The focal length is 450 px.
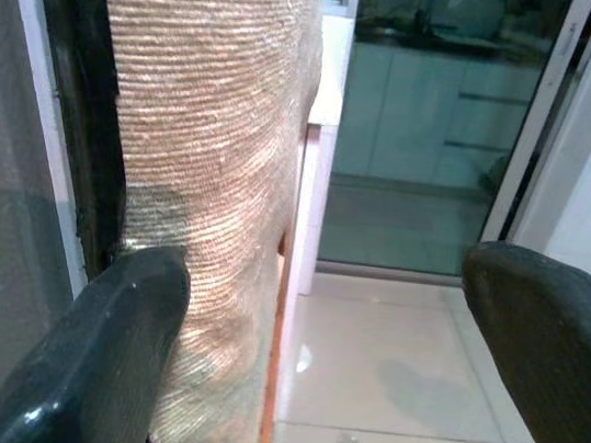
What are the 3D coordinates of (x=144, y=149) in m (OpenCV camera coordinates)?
(-0.030, -0.014, 0.086)

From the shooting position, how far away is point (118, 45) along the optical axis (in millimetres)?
75

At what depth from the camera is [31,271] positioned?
0.371ft

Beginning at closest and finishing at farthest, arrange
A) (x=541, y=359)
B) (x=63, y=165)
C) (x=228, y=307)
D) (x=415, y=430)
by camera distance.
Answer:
(x=541, y=359)
(x=63, y=165)
(x=228, y=307)
(x=415, y=430)

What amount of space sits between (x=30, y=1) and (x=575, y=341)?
0.348 feet

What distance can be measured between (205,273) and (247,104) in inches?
1.68

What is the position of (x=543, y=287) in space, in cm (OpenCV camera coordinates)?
(4.2, 1.1, 7.7)

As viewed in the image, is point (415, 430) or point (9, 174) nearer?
point (9, 174)

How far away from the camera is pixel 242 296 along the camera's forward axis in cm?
12.8

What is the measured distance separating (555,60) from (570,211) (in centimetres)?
38.2

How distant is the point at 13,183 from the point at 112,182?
1.31 inches

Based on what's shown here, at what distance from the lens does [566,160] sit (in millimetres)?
1147

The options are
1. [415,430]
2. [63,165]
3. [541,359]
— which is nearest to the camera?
[541,359]

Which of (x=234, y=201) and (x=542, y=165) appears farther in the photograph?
(x=542, y=165)

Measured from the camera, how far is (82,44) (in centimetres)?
7.7

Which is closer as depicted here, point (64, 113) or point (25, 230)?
point (64, 113)

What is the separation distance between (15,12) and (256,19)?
46 millimetres

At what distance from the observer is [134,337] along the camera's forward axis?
7.2 centimetres

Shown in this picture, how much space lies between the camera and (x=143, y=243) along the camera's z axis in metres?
0.098

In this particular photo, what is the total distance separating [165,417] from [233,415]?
0.118 feet

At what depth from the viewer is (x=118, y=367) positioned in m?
0.066

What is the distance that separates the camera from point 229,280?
119 millimetres

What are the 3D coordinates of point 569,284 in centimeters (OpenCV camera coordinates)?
(4.6, 1.1, 7.5)
